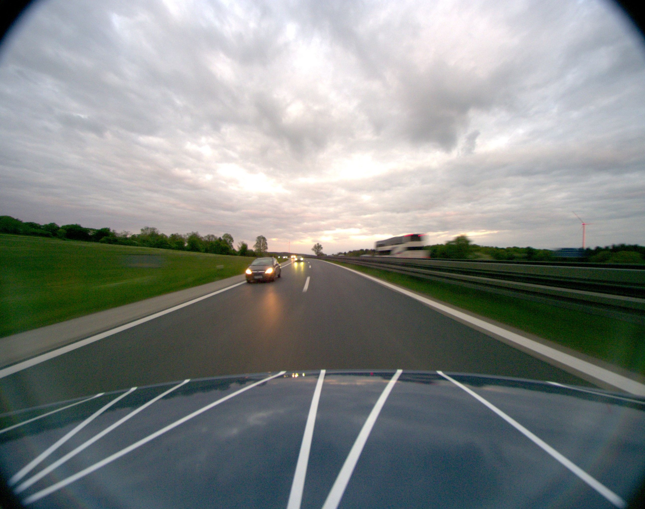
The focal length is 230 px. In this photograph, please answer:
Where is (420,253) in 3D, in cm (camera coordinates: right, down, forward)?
(1100, -40, 2585)

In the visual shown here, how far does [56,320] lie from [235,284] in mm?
7854

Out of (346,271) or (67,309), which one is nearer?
(67,309)

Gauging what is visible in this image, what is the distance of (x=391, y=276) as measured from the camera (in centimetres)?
1343

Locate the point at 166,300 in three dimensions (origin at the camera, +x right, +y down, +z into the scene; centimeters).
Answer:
(-631, 176, 907)

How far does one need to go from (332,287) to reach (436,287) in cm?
456

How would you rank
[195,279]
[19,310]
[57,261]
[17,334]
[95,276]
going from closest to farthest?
1. [17,334]
2. [19,310]
3. [195,279]
4. [95,276]
5. [57,261]

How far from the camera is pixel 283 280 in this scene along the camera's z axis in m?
14.9

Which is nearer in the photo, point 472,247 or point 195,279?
point 195,279

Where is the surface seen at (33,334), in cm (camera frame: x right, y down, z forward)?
(-682, 182, 532)

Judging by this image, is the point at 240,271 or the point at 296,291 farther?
the point at 240,271

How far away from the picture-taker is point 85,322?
6.28 meters

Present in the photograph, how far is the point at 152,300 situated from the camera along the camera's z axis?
30.1ft

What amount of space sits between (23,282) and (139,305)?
499 inches

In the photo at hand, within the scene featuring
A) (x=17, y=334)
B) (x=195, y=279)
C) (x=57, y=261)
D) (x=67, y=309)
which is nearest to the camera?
(x=17, y=334)

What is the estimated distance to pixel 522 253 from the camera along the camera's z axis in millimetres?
19612

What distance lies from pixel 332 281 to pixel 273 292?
4.34 meters

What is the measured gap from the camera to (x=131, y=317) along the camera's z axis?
21.7 feet

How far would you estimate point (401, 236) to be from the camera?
100 ft

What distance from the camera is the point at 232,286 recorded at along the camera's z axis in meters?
13.0

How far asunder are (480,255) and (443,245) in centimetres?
589

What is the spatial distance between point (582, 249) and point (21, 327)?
3087 cm

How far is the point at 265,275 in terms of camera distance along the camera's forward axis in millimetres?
13028
